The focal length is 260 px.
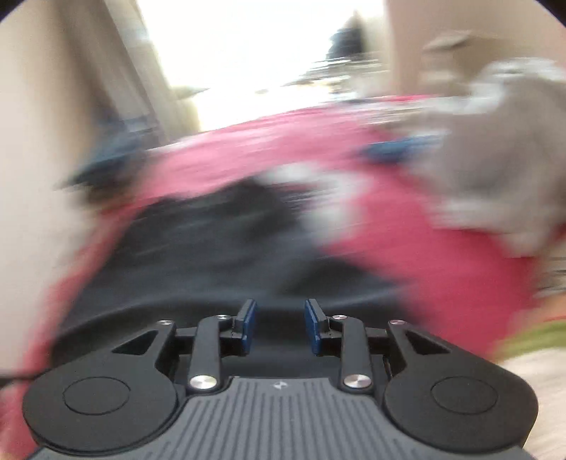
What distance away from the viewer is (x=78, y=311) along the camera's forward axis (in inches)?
15.82

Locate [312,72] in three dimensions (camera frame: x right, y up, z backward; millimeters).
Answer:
(268, 1395, -1766)

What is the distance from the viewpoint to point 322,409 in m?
0.046

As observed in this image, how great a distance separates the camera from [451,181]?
1.078 ft

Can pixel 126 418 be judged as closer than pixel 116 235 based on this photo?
Yes

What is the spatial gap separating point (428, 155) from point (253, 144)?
0.471 metres

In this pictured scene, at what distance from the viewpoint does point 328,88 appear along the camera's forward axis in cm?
173.0

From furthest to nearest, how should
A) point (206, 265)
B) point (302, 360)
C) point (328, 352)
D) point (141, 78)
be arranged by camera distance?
point (141, 78), point (206, 265), point (302, 360), point (328, 352)

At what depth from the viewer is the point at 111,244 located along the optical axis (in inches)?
20.45

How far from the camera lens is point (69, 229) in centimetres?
113.6

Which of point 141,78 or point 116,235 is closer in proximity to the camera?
point 116,235

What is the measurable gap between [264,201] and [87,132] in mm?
1587

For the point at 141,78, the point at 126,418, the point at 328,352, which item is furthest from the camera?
the point at 141,78

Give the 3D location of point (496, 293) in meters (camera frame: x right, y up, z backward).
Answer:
(0.280, -0.064, -0.244)

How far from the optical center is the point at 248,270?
35.9cm

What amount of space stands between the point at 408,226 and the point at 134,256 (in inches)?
19.28

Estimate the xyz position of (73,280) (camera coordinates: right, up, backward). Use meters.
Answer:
(-0.508, -0.089, -0.486)

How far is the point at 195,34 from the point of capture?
1.579 meters

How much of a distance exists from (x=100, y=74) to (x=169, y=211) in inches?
58.77

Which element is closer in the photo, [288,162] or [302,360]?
[302,360]

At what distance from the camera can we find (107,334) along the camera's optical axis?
33.4 centimetres

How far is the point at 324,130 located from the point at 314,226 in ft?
1.168

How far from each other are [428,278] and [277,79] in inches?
84.99
